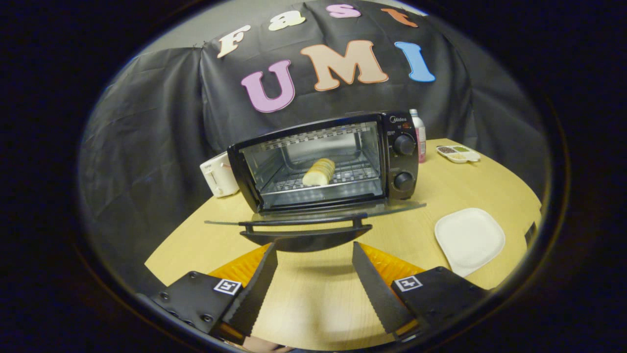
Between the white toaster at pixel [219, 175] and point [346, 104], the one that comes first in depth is the white toaster at pixel [219, 175].
